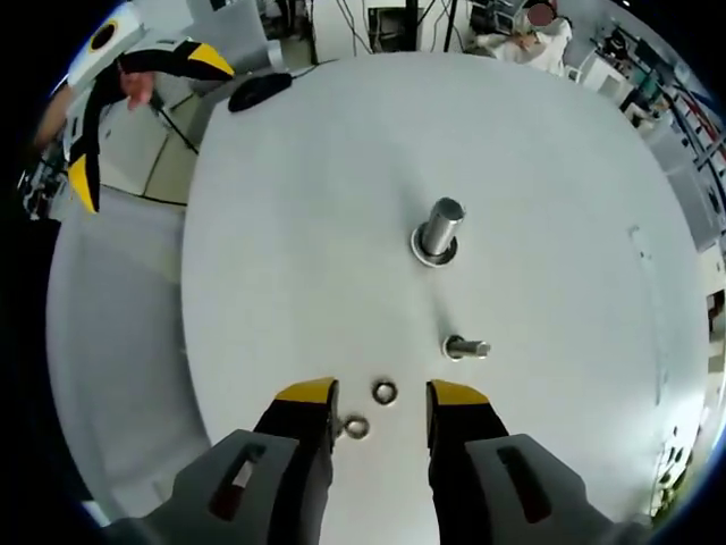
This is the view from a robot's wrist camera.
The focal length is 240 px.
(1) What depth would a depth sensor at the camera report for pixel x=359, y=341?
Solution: 7.0 in.
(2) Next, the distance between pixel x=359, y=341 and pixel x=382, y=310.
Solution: 1.2 in.
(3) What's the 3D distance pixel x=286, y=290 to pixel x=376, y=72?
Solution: 13.9 in.
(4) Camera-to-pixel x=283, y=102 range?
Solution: 10.3 in.
